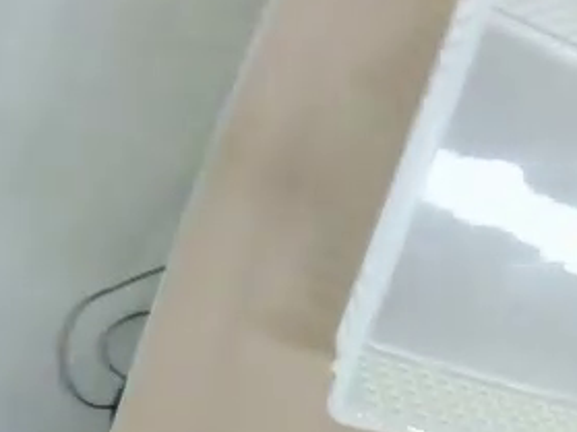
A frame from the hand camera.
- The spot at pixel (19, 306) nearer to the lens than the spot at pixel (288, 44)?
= nope
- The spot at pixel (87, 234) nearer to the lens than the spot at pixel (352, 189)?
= nope
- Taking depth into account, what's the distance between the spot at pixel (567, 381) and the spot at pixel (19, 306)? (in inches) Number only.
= 44
